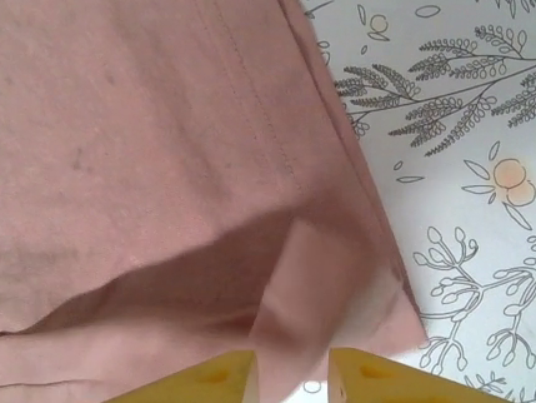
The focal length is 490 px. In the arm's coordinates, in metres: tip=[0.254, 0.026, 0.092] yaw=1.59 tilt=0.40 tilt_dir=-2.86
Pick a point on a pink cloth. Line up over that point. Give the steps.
Pink cloth: pixel (129, 192)
Spot straight below the gripper: (313, 278)
Offset right in the picture ≈ -0.066 m
Offset up in the picture ≈ 0.030 m
Picture right, in the arm's axes = (cos(yaw), sin(yaw)) = (cos(1.59), sin(1.59)) = (-0.019, 1.000)
Picture up, in the arm's axes = (-sin(yaw), cos(yaw)) = (-1.000, -0.019)
Move = offset right × picture right + offset up × picture up = -0.066 × (-0.019, 1.000) + 0.030 × (-1.000, -0.019) = (-0.029, -0.067) m
Goal = tip + move = (0.254, 0.026) + (-0.029, -0.067) = (0.225, -0.041) m
Length of the move = √((-0.029)² + (-0.067)²) = 0.073 m
Lined up before the move (within 0.02 m)? 0.073 ≥ 0.02, so no
